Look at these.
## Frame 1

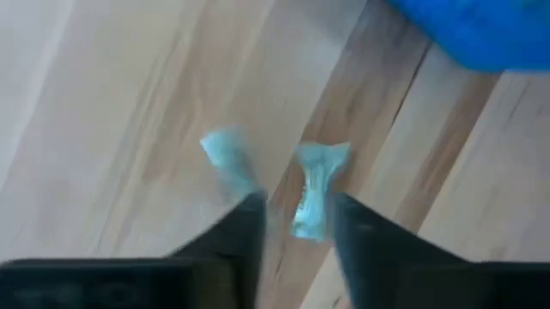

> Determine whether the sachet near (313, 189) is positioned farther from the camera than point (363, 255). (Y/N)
Y
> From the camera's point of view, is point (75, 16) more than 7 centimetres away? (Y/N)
Y
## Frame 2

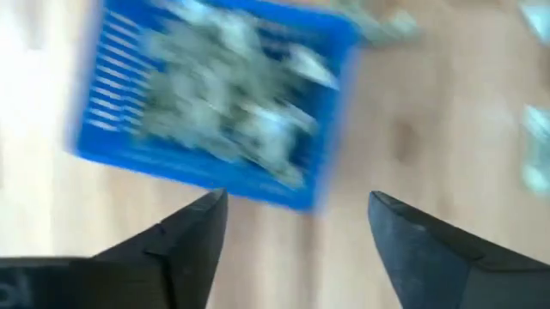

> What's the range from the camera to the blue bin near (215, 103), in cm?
about 18.6 centimetres
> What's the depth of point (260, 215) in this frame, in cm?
about 21.9 centimetres
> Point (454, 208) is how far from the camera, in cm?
about 21.1 centimetres
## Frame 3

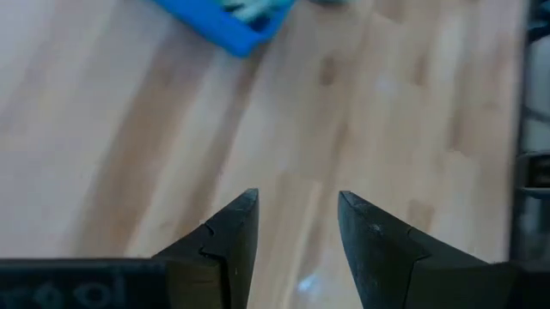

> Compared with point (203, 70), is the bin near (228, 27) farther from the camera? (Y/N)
N
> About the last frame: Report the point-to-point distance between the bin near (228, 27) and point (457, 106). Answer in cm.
about 27.6 centimetres
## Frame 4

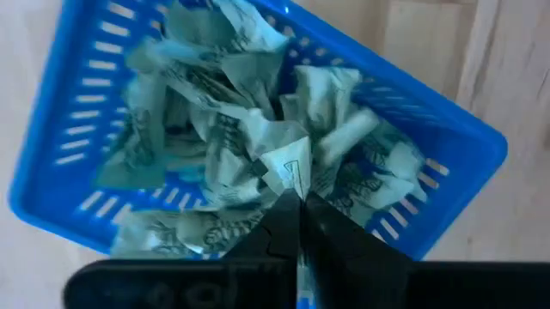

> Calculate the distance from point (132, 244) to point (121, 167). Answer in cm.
about 3.6 centimetres
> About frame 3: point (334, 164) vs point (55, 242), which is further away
point (334, 164)
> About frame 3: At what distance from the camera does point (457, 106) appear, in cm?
about 32.2 centimetres
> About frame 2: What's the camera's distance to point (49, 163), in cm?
about 22.7 centimetres
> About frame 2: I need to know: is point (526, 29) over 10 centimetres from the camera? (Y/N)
Y
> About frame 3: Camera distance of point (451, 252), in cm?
about 6.2 centimetres
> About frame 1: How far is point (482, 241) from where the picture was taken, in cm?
about 16.7 centimetres
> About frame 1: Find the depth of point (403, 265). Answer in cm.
about 5.8 centimetres
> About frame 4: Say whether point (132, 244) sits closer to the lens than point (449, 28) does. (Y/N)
Y
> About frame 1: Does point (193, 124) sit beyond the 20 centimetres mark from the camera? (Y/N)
N
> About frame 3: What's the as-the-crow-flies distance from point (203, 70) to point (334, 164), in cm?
about 14.7 centimetres
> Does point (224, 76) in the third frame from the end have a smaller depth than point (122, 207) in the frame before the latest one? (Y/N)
Y
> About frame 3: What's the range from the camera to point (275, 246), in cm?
about 23.4 centimetres
